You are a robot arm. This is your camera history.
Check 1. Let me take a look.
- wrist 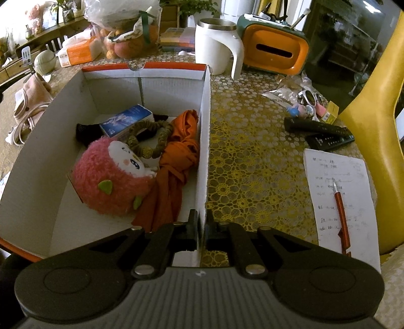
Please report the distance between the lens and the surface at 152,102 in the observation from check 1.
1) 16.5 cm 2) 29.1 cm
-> 2
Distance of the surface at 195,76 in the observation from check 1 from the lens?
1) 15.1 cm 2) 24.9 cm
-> 2
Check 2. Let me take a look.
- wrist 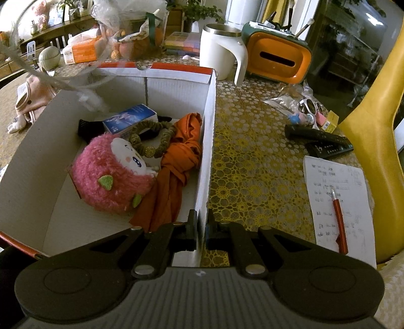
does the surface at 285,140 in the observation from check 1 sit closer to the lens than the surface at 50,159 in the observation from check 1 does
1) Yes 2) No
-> 2
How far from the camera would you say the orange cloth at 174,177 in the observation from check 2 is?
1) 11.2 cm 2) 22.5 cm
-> 2
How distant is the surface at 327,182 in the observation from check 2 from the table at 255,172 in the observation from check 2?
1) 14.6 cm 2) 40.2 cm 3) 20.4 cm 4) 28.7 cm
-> 1
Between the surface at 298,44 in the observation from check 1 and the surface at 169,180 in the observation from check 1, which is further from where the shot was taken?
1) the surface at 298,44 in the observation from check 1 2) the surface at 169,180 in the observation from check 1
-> 1
